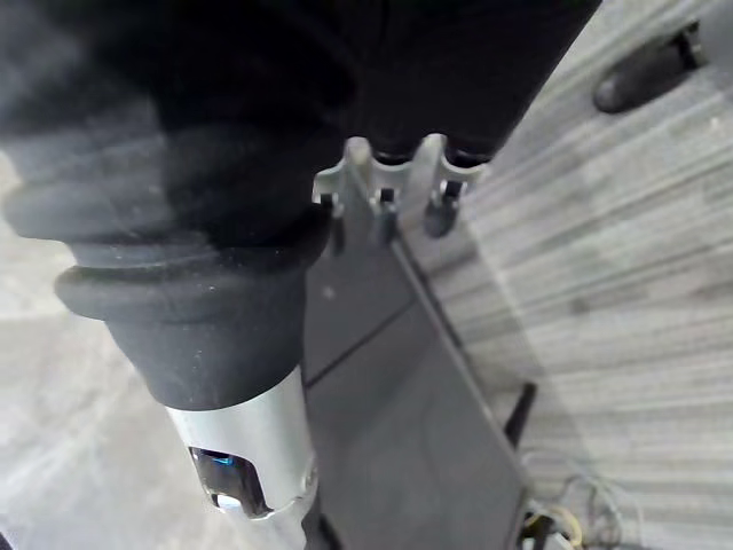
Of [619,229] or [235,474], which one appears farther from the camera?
[619,229]

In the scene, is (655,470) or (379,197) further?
(655,470)

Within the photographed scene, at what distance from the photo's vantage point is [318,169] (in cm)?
7.0

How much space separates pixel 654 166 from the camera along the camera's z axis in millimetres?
500

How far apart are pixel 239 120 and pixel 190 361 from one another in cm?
4.5

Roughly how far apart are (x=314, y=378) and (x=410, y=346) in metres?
0.181

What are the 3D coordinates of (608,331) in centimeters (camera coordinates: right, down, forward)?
(45.8, 7.7, 62.9)

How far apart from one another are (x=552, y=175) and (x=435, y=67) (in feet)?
2.010

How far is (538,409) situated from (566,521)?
13.10 inches

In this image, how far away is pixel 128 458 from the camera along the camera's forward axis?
27.5 cm

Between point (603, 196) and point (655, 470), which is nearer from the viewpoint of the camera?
point (603, 196)

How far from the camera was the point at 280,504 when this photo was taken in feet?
0.314

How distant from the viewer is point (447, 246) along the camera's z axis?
29.28 inches

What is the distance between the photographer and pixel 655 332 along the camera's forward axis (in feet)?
1.921

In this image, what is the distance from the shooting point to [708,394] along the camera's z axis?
0.575 m

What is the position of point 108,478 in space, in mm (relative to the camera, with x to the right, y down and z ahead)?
(-190, 145, 264)

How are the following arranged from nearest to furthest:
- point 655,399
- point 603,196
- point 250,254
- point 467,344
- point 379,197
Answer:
point 250,254, point 379,197, point 603,196, point 655,399, point 467,344

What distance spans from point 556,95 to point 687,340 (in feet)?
1.481

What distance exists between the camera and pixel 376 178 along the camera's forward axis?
6.29 inches

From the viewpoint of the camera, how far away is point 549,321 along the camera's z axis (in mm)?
684

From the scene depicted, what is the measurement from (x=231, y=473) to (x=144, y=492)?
10.34 inches

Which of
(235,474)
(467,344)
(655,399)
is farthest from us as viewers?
(467,344)

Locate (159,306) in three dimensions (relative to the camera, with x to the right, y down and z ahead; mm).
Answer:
(-34, 3, 60)
